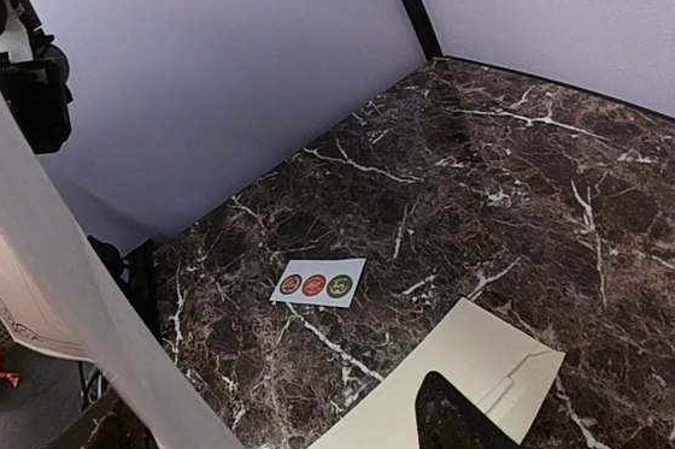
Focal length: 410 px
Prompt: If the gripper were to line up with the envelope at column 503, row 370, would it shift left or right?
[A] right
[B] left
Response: [A]

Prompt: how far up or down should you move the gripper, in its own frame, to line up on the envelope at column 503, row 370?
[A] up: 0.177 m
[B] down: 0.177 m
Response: [B]

